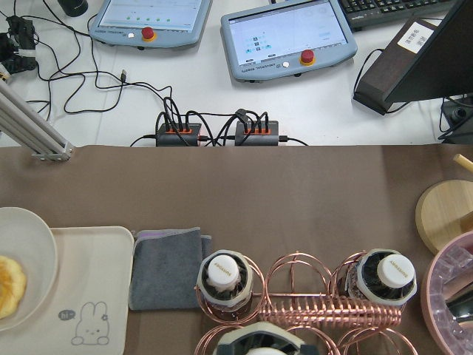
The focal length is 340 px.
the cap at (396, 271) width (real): 1.5 inches
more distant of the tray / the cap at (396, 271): The tray
